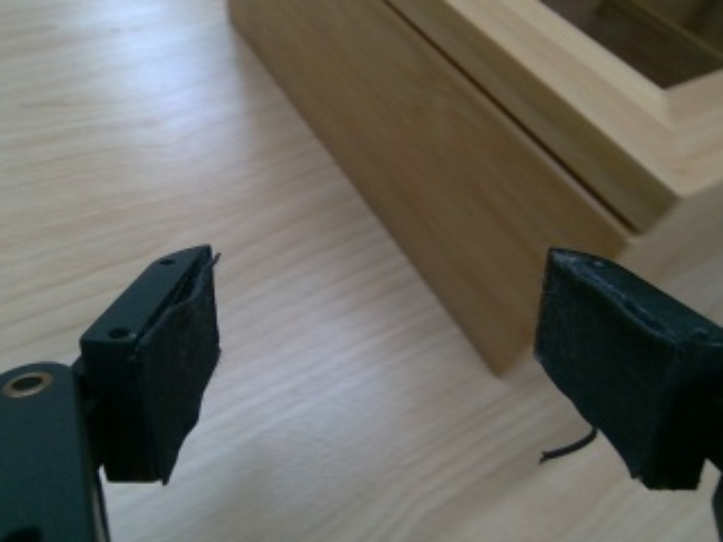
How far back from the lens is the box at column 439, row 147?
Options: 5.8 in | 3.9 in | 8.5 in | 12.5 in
5.8 in
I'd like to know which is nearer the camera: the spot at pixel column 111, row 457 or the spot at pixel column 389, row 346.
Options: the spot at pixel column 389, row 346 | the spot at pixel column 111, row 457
the spot at pixel column 111, row 457
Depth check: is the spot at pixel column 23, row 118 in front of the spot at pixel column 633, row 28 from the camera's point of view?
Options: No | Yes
No
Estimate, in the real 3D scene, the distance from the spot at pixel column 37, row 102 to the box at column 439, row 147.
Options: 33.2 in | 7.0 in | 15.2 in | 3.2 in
7.0 in
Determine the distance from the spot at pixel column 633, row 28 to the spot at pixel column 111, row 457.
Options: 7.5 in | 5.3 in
7.5 in
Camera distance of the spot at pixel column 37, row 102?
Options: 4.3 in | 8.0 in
8.0 in
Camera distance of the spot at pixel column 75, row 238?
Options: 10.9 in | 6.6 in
6.6 in
